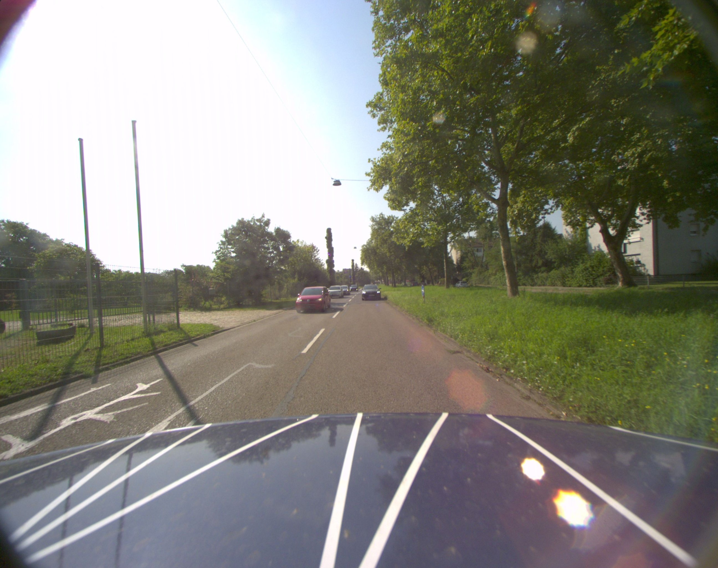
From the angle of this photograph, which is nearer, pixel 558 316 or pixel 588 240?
pixel 558 316

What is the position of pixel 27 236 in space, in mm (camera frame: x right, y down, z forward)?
(-60052, -9106, 45510)

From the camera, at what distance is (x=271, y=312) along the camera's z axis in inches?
614

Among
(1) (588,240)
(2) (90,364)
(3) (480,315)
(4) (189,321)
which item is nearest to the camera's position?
(2) (90,364)

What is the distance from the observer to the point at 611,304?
757cm

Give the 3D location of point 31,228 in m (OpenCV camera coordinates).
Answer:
(-61.37, -10.76, 47.05)

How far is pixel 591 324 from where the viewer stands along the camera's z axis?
4929 millimetres

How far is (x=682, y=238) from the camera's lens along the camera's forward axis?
86.9 feet

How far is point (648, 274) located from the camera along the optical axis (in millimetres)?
25199

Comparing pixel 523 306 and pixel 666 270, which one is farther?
pixel 666 270

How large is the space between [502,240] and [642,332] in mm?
7787

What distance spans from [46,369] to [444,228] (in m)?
20.3

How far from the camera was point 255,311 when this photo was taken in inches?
663

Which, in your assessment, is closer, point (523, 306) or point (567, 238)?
point (523, 306)

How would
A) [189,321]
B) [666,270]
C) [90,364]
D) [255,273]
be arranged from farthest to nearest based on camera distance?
[666,270] > [255,273] > [189,321] > [90,364]

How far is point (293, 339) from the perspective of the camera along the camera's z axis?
25.7 feet

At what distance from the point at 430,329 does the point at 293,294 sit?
989 inches

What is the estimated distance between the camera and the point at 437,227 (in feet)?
67.9

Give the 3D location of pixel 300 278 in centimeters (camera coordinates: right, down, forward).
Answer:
(-909, -128, 3860)

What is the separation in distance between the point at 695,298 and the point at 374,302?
1577cm

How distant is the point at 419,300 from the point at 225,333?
33.7 feet

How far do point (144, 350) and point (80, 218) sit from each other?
20.2 ft

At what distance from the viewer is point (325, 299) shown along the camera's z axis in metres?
15.0
